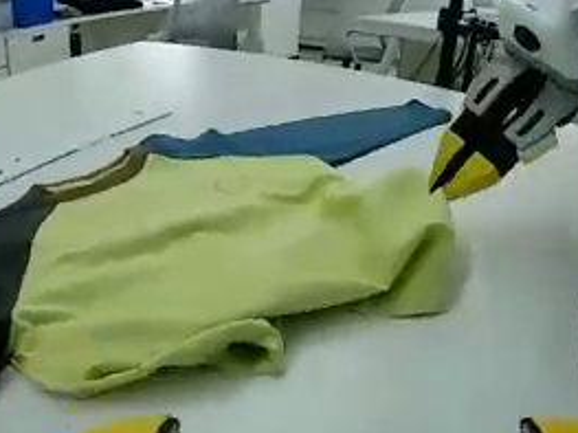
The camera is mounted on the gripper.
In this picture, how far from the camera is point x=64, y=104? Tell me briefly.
Looks like 68.1 centimetres.
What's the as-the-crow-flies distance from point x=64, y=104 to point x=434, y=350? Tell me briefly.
Straight line: 67.6 centimetres.
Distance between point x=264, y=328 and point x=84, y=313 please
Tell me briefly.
Around 11.7 centimetres, point to point.
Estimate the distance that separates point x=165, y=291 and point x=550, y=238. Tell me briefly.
Approximately 32.1 centimetres.
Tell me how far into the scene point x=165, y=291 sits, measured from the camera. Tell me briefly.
The camera is 28.5 centimetres from point x=165, y=291.
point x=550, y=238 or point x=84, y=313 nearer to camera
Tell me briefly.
Pretty sure it's point x=84, y=313.
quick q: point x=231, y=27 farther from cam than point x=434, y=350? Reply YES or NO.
YES
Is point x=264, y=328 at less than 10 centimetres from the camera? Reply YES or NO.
NO
